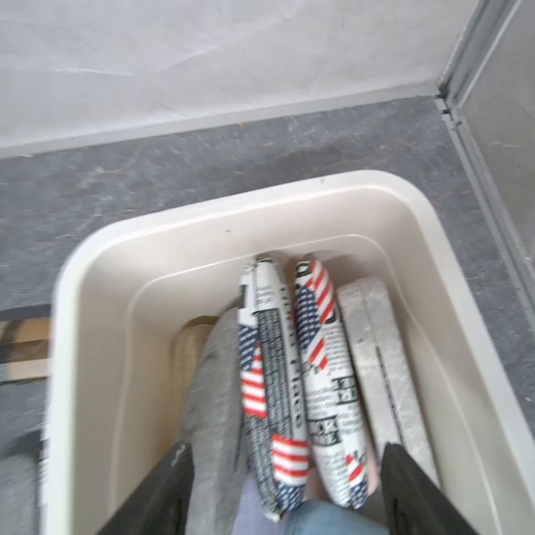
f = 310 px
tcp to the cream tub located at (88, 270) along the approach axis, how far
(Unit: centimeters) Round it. About 10 centimetres
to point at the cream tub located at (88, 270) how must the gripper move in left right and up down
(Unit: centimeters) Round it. 12 centimetres to the left / 1 centimetre up
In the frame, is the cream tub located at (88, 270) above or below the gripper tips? Above
